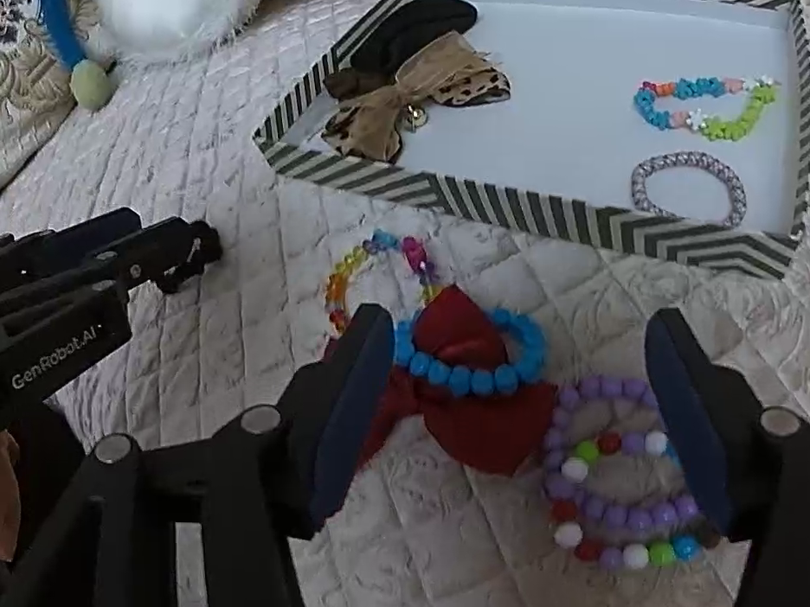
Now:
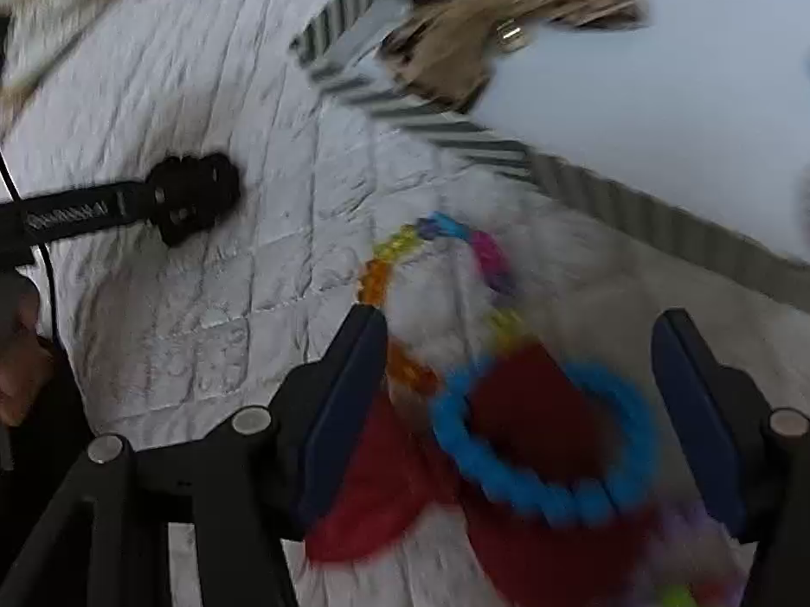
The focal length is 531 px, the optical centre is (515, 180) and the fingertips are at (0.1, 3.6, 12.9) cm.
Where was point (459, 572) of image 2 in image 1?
[425, 468]
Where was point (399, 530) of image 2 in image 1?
[377, 448]
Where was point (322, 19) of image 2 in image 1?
[275, 114]
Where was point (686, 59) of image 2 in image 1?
[543, 115]
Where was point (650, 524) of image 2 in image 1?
[553, 398]
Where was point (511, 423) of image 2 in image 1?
[447, 344]
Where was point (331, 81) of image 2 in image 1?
[289, 157]
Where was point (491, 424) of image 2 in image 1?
[431, 348]
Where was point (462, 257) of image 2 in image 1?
[397, 261]
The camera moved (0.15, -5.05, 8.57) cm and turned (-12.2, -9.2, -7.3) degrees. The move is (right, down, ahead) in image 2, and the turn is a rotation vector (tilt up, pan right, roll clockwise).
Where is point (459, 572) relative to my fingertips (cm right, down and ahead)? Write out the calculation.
Same point in image 1: (425, 468)
Lens distortion: too large to triangulate
Depth by eye ≈ 13.1 cm
Right of the camera ≈ -1.7 cm
Down from the camera ≈ 12.2 cm
Offset = (right, down, depth) − fingertips = (-1.7, 12.2, 13.1) − (0.1, 3.6, 12.9) = (-1.8, 8.6, 0.2) cm
If I closed now, would that point be between the fingertips? no
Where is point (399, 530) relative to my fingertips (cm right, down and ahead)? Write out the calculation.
Same point in image 1: (377, 448)
Lens distortion: too large to triangulate
Depth by eye ≈ 13.1 cm
Right of the camera ≈ -3.5 cm
Down from the camera ≈ 10.5 cm
Offset = (right, down, depth) − fingertips = (-3.5, 10.5, 13.1) − (0.1, 3.6, 12.9) = (-3.6, 6.9, 0.2) cm
If I closed now, would that point be between the fingertips? no
